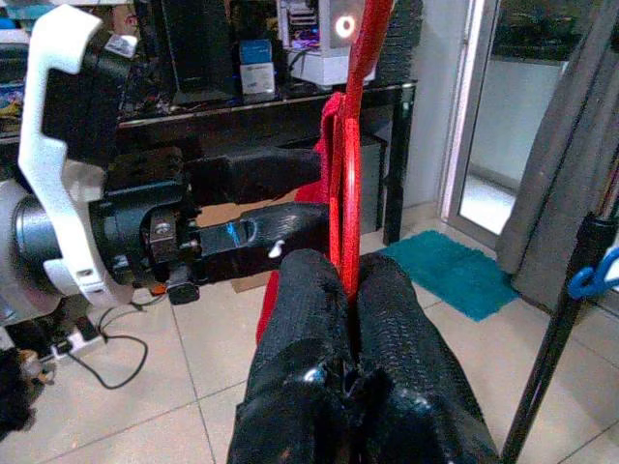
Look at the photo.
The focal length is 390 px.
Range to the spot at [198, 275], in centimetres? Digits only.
15.8
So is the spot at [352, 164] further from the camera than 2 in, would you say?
Yes.
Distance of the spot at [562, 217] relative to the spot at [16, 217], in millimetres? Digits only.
1186
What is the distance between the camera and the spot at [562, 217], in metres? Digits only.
1.039
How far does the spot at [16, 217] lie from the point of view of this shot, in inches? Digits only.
5.9
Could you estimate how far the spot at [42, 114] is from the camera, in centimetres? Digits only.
12.0
